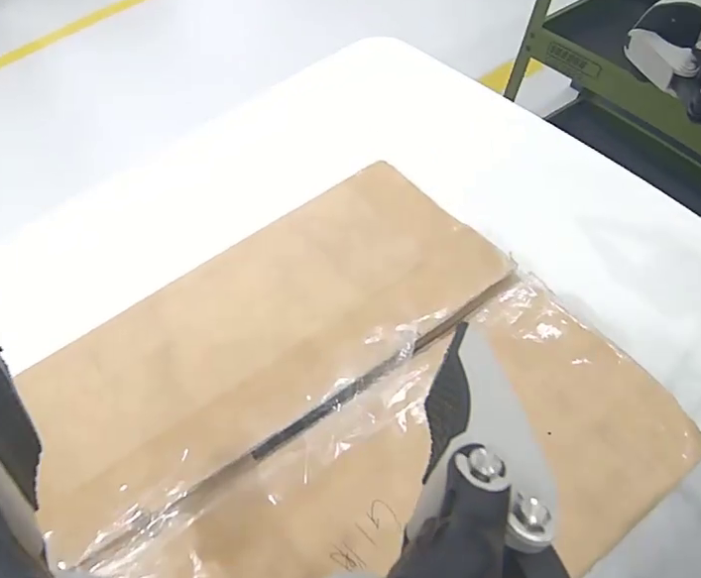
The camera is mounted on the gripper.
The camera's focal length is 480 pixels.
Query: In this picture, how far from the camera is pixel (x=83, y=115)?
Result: The camera is 1.518 m from pixel (x=83, y=115).
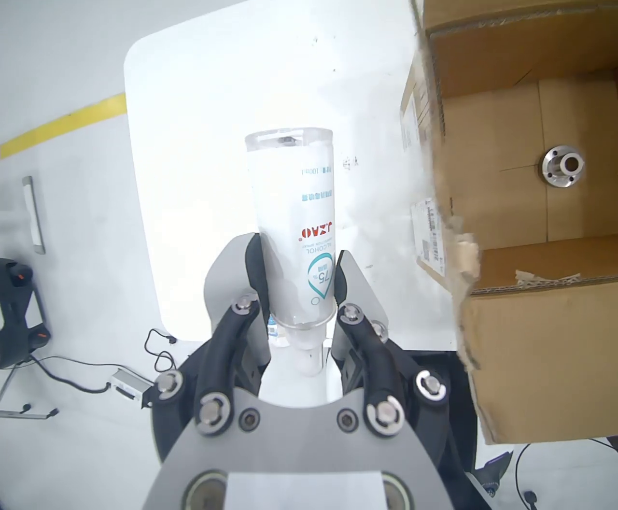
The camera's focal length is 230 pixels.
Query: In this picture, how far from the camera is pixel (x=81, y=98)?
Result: The camera is 1.101 m from pixel (x=81, y=98).
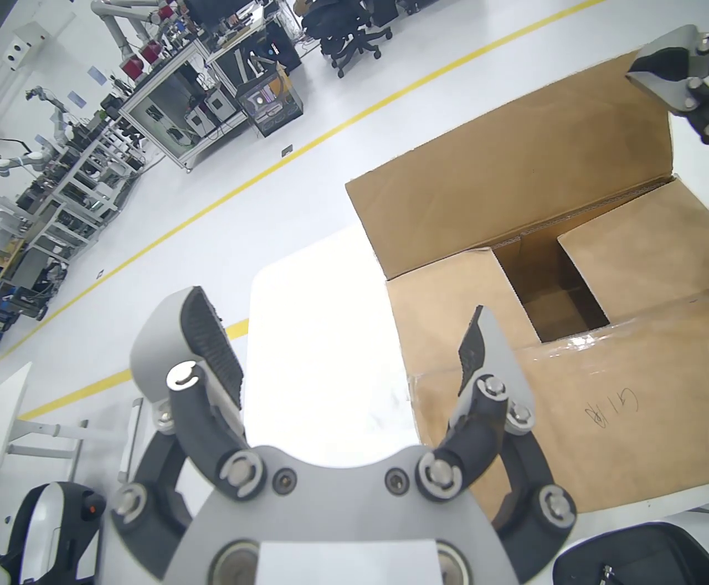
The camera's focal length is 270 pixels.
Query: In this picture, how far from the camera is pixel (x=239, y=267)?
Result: The camera is 1.800 m from pixel (x=239, y=267).
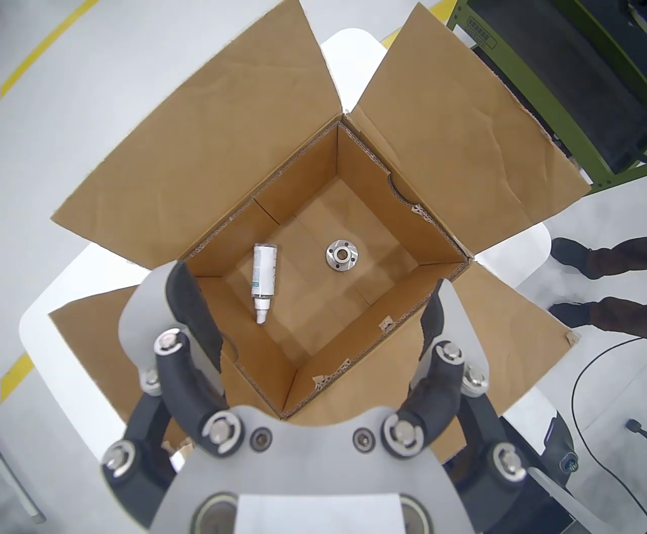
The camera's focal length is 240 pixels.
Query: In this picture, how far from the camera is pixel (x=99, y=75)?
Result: The camera is 0.803 m from pixel (x=99, y=75).
